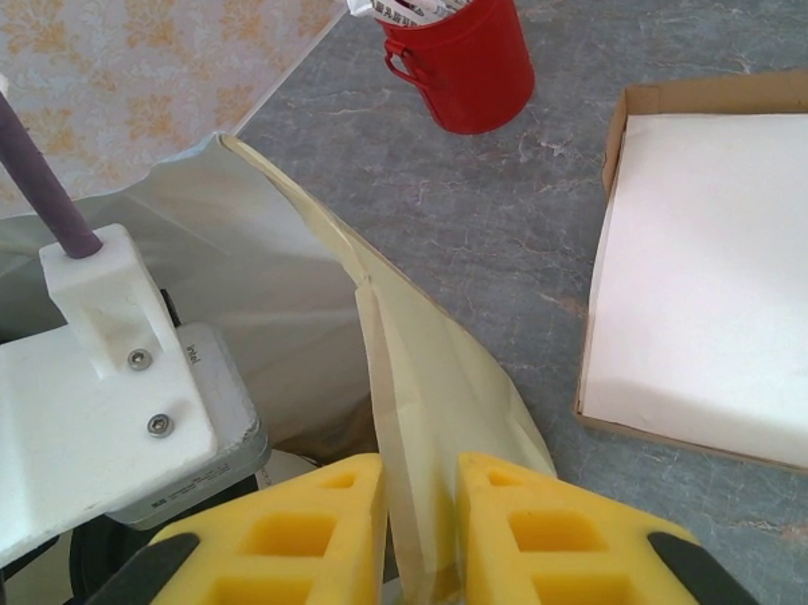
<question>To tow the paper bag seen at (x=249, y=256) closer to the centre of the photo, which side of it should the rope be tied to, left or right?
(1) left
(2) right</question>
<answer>2</answer>
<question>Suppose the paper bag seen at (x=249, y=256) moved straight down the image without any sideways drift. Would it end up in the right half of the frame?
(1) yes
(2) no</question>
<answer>2</answer>
